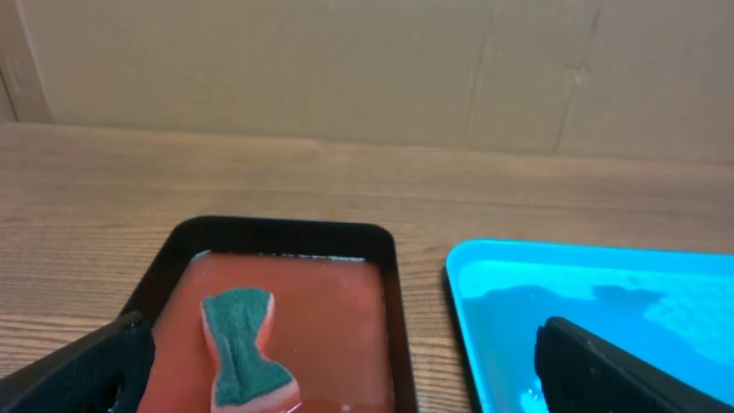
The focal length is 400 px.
from the fingertips, is the sponge near (x=256, y=386) under 300 mm away
[1] Yes [2] No
[1] Yes
Please report the distance between the fingertips and the turquoise tray near (x=649, y=297).
[1] 592 mm [2] 368 mm
[2] 368 mm
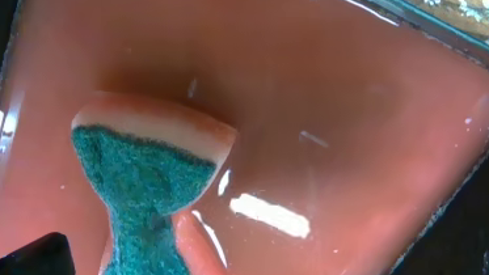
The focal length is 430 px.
from the fingertips, is the sponge near (x=151, y=146) under 40 mm away
[1] Yes [2] No
[2] No
